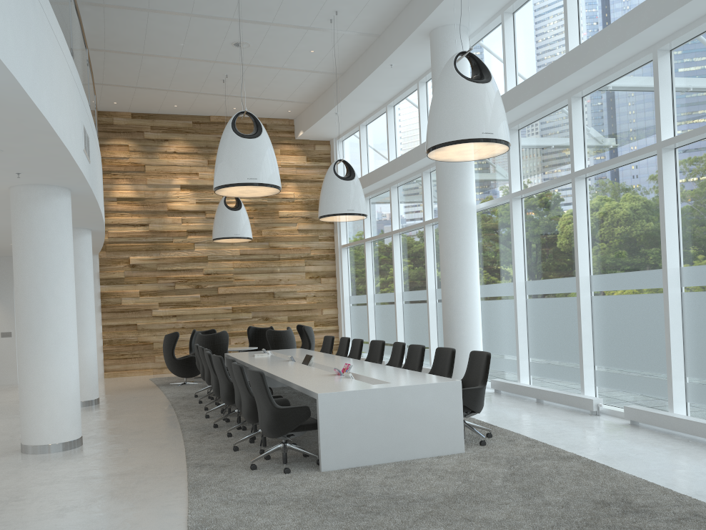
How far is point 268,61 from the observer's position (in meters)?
13.5

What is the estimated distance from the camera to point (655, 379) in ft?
24.3

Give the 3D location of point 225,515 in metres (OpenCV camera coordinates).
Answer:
(-0.96, 1.88, 4.65)

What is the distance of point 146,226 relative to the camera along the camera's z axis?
16.3 m

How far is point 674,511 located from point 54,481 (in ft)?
17.6

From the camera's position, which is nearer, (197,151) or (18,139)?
(18,139)

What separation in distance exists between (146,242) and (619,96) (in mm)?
12038

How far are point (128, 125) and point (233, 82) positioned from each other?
3500 millimetres

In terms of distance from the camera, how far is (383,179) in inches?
560

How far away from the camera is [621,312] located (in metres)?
7.98

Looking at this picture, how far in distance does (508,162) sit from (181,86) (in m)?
8.17

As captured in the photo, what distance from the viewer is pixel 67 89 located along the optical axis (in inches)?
241

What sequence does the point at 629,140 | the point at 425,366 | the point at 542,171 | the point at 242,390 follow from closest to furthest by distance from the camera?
the point at 242,390
the point at 629,140
the point at 542,171
the point at 425,366

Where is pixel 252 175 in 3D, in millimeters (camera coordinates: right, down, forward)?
(-1249, -1106, 7975)

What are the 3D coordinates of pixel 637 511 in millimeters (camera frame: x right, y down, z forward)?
(1991, 1721, 4324)

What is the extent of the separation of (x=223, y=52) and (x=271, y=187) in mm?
6026

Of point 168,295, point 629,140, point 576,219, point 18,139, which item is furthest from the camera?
point 168,295

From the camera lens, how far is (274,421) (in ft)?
19.2

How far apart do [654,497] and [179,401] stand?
8197mm

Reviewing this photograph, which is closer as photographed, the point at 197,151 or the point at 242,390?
the point at 242,390

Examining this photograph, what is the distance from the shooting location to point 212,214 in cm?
1681

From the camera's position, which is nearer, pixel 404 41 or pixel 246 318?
pixel 404 41

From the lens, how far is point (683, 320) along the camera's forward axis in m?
7.00
